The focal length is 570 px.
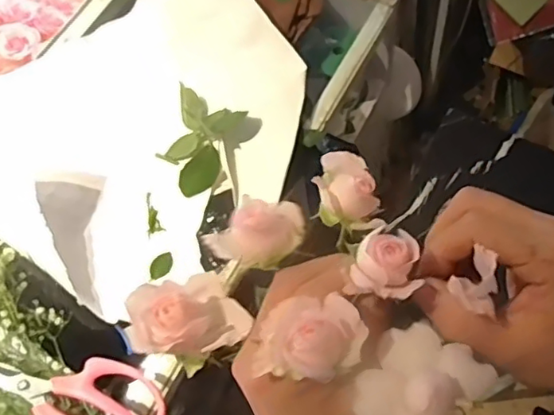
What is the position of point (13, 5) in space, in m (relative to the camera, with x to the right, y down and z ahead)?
(-0.439, -0.341, 1.051)

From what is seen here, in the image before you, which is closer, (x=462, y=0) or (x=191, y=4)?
(x=191, y=4)

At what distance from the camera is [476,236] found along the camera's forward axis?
23.4 centimetres

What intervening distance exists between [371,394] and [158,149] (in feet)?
1.867

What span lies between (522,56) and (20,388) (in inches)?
53.38

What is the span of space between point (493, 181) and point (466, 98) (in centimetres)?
89.4

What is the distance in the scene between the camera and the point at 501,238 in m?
0.232

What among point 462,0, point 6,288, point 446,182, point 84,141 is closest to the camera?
point 6,288

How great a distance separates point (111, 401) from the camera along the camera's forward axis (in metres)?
0.579

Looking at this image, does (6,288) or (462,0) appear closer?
(6,288)

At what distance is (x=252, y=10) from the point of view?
0.736 m

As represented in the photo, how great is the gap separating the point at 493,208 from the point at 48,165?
0.611 metres

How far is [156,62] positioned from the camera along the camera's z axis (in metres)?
0.756

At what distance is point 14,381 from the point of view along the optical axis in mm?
579

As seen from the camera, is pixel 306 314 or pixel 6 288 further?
pixel 6 288

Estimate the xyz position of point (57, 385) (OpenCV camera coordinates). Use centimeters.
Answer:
(-20.5, 17.1, 58.0)

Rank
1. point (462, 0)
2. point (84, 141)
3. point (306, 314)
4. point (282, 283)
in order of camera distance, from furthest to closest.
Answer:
1. point (462, 0)
2. point (84, 141)
3. point (282, 283)
4. point (306, 314)

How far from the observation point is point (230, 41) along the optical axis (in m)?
0.744

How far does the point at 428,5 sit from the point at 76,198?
1.045 meters

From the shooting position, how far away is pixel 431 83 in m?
1.500

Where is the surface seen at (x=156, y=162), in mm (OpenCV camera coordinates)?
(-145, -55, 736)

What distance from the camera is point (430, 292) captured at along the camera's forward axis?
24.2 centimetres

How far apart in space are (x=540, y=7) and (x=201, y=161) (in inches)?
31.45
